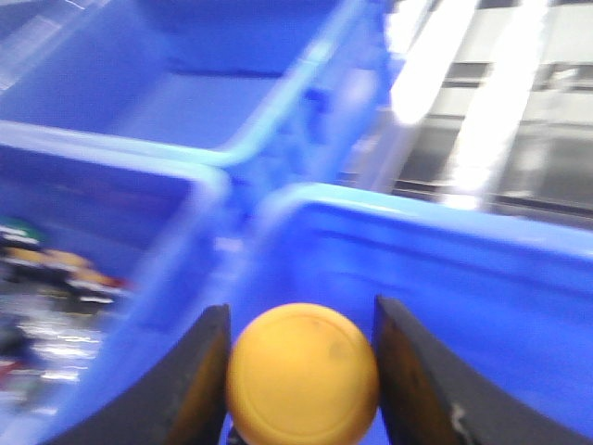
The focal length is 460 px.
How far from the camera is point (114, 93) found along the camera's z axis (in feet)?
2.316

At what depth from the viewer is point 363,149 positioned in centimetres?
50.3

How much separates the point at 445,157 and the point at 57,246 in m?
0.448

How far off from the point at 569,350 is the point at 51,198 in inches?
18.44

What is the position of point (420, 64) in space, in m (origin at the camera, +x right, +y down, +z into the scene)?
(0.161, -0.188, 0.585)

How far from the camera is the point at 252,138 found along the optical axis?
33.7 centimetres

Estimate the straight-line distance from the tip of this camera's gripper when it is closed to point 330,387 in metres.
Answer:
0.019

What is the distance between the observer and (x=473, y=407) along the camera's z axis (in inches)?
2.72

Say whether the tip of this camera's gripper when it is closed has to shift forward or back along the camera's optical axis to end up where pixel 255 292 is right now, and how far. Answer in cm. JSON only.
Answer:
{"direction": "forward", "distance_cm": 15.1}

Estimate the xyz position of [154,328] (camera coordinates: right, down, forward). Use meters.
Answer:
(-0.085, 0.071, 0.280)

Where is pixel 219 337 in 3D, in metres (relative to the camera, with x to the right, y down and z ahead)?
(-0.016, 0.027, 0.098)

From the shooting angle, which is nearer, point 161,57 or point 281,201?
point 281,201

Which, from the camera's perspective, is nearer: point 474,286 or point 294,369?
point 294,369

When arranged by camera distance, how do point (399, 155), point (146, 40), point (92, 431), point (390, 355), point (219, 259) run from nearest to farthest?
point (92, 431) < point (390, 355) < point (219, 259) < point (399, 155) < point (146, 40)

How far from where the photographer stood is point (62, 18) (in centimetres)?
63.2

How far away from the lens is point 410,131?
1.656 feet

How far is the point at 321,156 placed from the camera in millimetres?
433

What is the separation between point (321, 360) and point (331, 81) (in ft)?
1.089

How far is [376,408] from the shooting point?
10.3cm

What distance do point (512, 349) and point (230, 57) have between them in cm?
56.4

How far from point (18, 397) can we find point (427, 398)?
43.9cm

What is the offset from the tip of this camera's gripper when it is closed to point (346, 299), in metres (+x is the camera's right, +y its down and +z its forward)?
(0.038, 0.036, 0.235)

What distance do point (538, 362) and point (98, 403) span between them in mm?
270

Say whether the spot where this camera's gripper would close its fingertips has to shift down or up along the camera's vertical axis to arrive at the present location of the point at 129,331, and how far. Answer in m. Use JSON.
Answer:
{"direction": "down", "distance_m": 0.037}

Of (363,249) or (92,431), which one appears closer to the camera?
(92,431)

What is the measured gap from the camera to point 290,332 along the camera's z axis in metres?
0.106

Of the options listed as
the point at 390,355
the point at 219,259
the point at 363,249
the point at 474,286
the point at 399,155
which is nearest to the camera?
the point at 390,355
